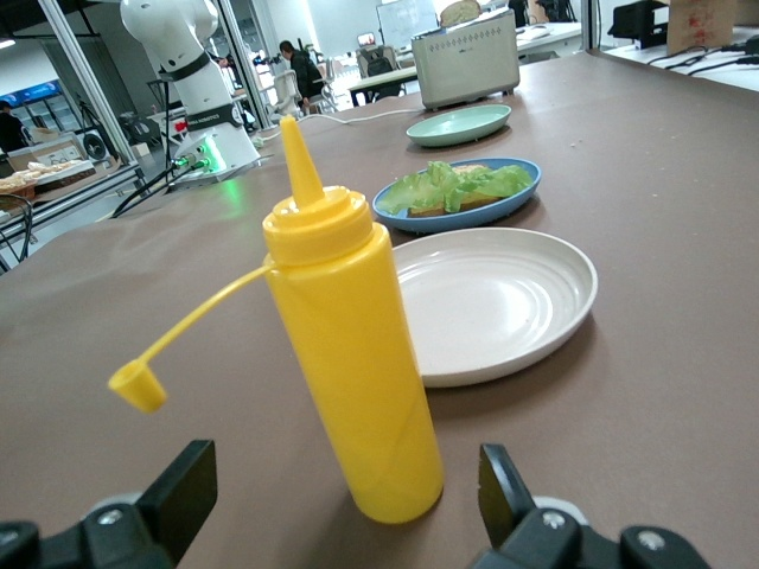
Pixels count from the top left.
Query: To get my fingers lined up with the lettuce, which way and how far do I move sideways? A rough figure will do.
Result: 8 centimetres to the right
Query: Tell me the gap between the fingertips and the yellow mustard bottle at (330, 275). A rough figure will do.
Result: 7 centimetres
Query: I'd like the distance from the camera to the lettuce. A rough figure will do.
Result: 51 centimetres
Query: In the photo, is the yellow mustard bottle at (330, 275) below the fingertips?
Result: no
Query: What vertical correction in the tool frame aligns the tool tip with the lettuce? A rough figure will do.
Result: 13 centimetres up
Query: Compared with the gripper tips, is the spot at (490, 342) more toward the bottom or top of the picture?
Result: top
